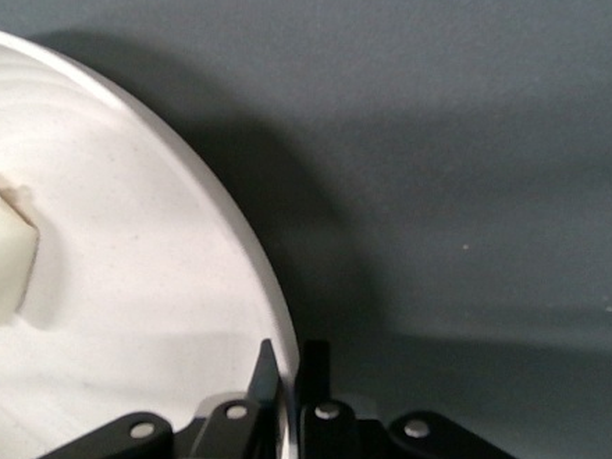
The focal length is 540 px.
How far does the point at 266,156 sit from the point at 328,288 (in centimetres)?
4.3

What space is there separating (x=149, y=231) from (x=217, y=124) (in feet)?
0.140

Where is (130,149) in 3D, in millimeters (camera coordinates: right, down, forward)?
(-50, -23, 154)

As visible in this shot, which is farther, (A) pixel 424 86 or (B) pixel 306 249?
(B) pixel 306 249

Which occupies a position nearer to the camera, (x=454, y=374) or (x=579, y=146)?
(x=579, y=146)

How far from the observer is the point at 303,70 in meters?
0.131

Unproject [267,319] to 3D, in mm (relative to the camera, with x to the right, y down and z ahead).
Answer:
(-10, 23, 142)

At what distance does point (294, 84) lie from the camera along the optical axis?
0.134 metres

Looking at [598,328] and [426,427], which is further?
[598,328]

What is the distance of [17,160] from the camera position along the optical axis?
0.175 m

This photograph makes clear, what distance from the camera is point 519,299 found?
0.453ft

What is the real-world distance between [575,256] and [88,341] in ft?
0.559

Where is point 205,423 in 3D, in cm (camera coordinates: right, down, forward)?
(-2.2, 4.3, 12.3)

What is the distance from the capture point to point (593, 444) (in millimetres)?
150

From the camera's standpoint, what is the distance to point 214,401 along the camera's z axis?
0.191m

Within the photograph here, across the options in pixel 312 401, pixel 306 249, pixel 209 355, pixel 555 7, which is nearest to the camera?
pixel 555 7

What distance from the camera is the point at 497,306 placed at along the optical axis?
5.57 inches

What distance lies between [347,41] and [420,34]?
0.017 metres

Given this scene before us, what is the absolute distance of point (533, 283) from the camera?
13.4 cm

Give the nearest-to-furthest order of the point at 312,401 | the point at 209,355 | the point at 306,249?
the point at 312,401 < the point at 306,249 < the point at 209,355

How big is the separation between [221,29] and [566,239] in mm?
99

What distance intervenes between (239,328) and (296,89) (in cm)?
7.7

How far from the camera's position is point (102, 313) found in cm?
19.6
